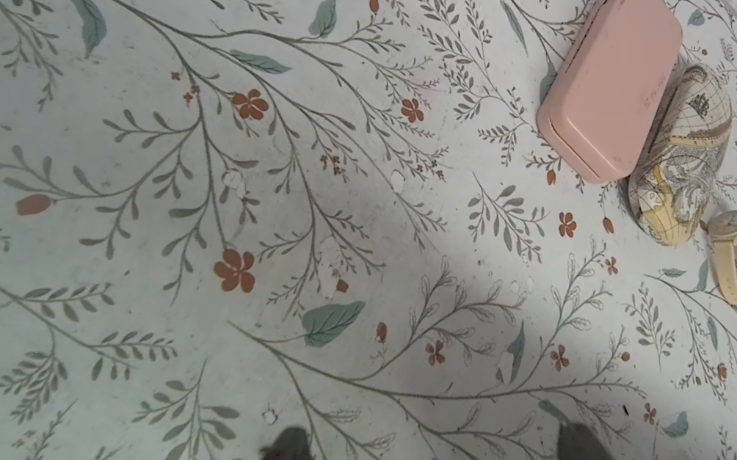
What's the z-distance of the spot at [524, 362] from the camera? 11.4 in
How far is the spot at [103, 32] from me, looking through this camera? 9.2 in
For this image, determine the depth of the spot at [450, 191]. 11.3 in
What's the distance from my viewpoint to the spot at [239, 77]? 9.9 in
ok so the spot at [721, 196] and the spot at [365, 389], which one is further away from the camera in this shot the spot at [721, 196]
